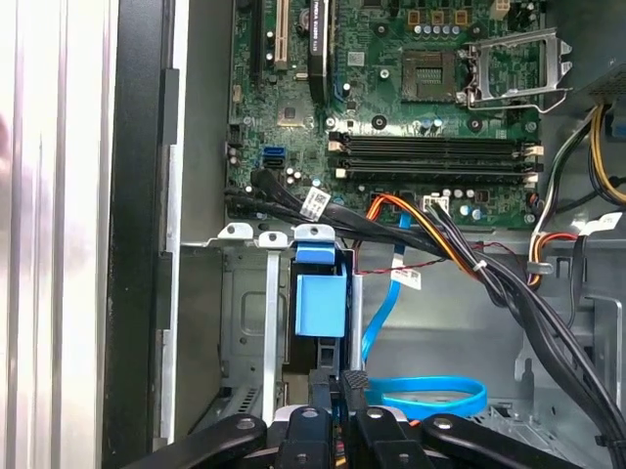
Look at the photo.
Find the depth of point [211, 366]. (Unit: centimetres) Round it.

29 centimetres.

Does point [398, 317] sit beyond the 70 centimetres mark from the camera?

No.

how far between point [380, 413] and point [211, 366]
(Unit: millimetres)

202 millimetres.

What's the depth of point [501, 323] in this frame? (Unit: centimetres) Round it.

32 centimetres.

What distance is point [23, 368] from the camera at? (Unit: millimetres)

336 millimetres.

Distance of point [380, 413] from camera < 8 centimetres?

No.

